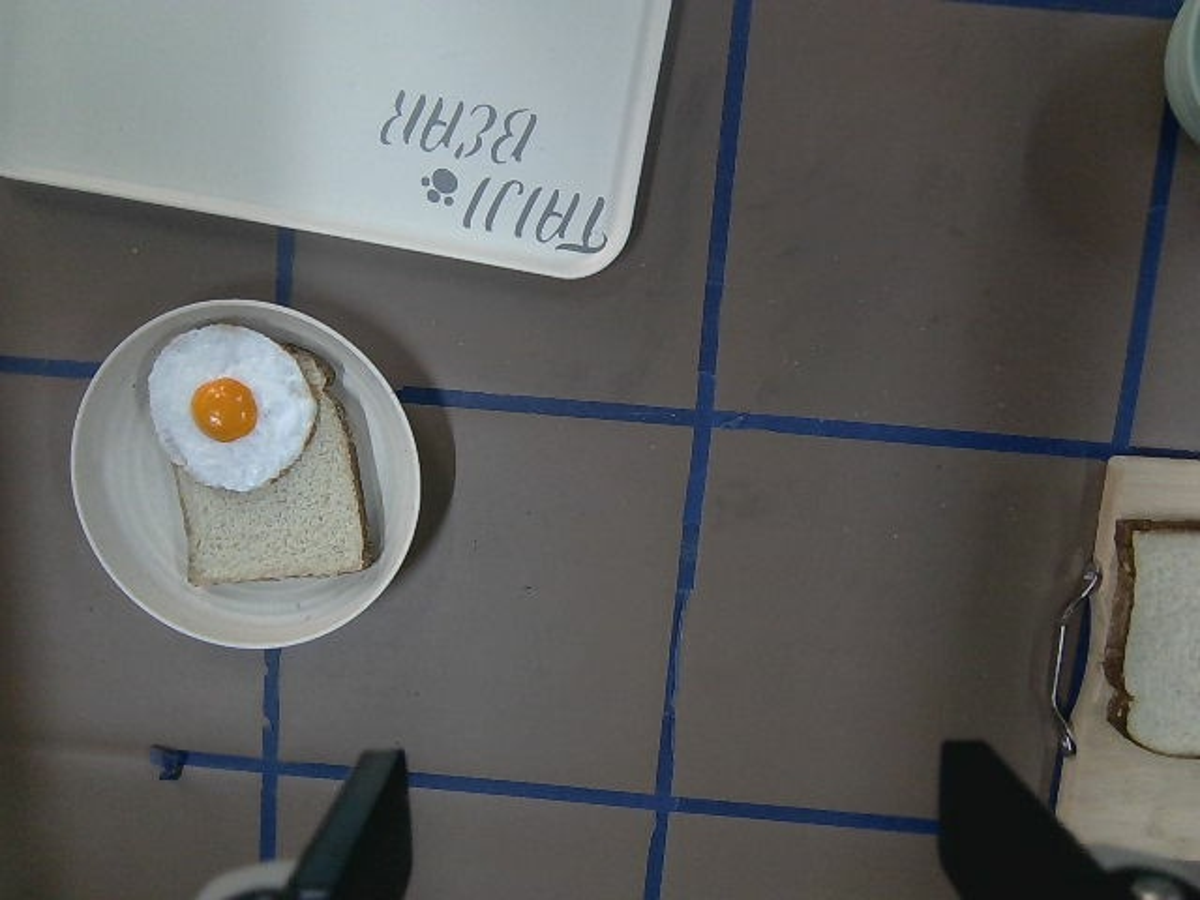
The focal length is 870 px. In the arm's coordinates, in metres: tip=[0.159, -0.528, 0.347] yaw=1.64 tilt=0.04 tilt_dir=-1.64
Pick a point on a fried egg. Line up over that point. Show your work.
Fried egg: at (231, 394)
Where the gripper would land: (651, 497)
Offset right in the picture ≈ -0.229 m
Offset up in the picture ≈ 0.064 m
Picture right, in the arm's axes = (cos(yaw), sin(yaw)) = (cos(1.64), sin(1.64)) = (-0.069, 0.998)
Picture up, in the arm's axes = (-sin(yaw), cos(yaw)) = (-0.998, -0.069)
Move = offset right × picture right + offset up × picture up = -0.229 × (-0.069, 0.998) + 0.064 × (-0.998, -0.069) = (-0.048, -0.233) m
New position = tip + move = (0.159, -0.528) + (-0.048, -0.233) = (0.111, -0.761) m
Distance to move = √((-0.048)² + (-0.233)²) = 0.238 m
Lined up already (within 0.02 m)? 0.238 ≥ 0.02, so no
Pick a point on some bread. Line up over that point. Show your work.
Bread: at (1152, 655)
Where the gripper would land: (651, 497)
Offset right in the picture ≈ 0.281 m
Offset up in the picture ≈ -0.089 m
Picture right, in the arm's axes = (cos(yaw), sin(yaw)) = (cos(1.64), sin(1.64)) = (-0.069, 0.998)
Picture up, in the arm's axes = (-sin(yaw), cos(yaw)) = (-0.998, -0.069)
Move = offset right × picture right + offset up × picture up = 0.281 × (-0.069, 0.998) + (-0.089) × (-0.998, -0.069) = (0.069, 0.287) m
New position = tip + move = (0.159, -0.528) + (0.069, 0.287) = (0.228, -0.241) m
Distance to move = √(0.069² + 0.287²) = 0.295 m
Lined up already (within 0.02 m)? 0.295 ≥ 0.02, so no
